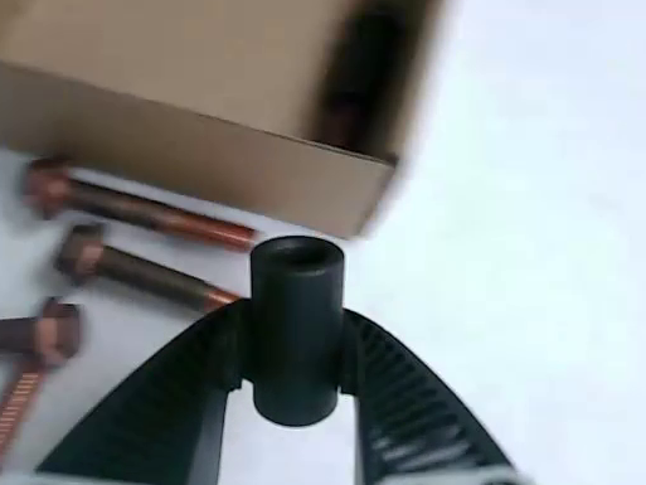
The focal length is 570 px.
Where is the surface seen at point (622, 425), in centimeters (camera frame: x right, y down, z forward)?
(9.2, 5.6, 18.0)

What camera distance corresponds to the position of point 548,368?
0.602 feet

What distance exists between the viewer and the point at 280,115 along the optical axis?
200 mm

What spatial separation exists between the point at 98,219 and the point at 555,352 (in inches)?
5.98

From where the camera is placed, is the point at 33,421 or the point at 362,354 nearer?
the point at 362,354

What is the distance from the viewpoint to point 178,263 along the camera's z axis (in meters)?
0.18

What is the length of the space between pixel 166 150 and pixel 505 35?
0.471 ft

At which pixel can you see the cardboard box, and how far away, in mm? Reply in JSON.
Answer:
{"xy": [193, 51], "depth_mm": 204}

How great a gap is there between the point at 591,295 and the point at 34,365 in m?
0.17

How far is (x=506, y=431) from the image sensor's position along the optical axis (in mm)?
175

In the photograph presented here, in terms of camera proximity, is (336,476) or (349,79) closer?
(336,476)

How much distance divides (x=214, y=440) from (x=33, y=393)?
0.09 metres

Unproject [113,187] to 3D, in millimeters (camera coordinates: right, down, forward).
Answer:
(-70, -19, 188)

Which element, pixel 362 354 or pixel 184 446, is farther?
pixel 362 354

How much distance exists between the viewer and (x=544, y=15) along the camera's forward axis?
234 millimetres

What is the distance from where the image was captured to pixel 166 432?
0.09 m

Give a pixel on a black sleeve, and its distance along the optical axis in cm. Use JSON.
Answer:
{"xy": [296, 316], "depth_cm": 11.3}

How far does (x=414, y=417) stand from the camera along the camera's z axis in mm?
95

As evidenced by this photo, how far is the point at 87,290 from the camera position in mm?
173
